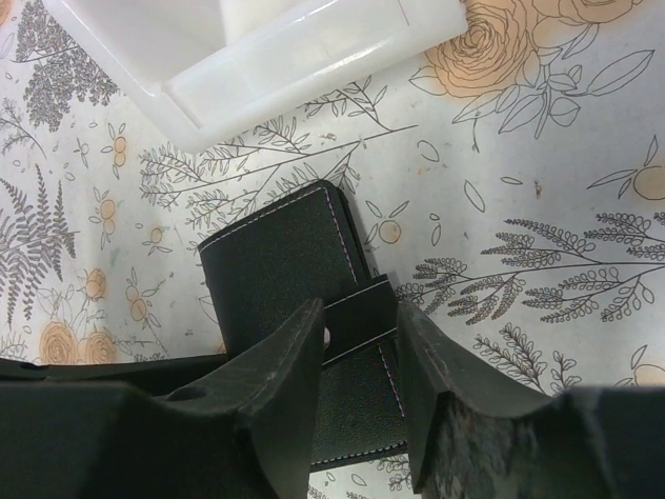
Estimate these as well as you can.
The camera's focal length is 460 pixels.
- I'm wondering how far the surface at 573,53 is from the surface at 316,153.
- 4.0 inches.
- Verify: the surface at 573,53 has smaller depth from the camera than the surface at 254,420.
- Nope.
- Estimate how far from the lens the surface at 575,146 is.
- 5.6 inches.
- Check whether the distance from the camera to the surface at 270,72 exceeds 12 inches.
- Nope.
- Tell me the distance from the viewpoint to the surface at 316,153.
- 7.6 inches.
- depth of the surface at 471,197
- 6.3 inches.
